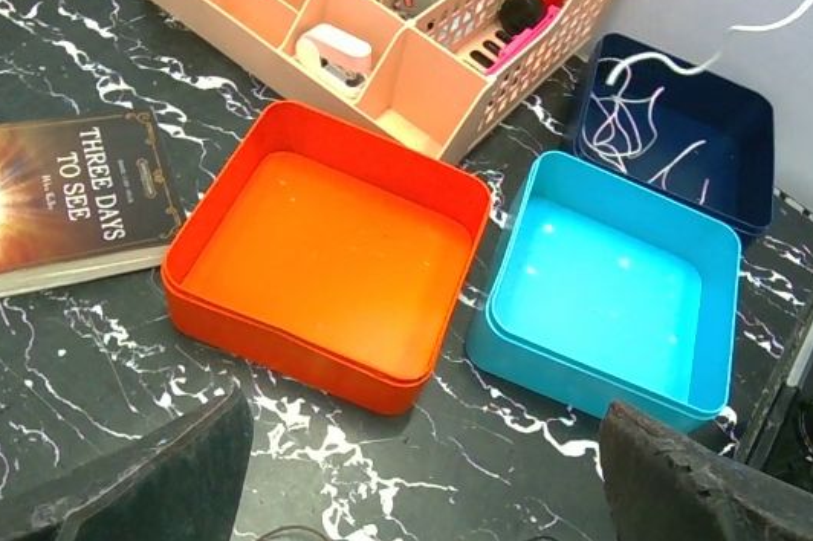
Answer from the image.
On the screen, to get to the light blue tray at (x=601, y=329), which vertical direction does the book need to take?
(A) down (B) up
(A) down
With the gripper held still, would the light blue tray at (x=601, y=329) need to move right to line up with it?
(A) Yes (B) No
(B) No
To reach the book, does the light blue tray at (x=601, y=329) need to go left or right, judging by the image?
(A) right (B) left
(B) left
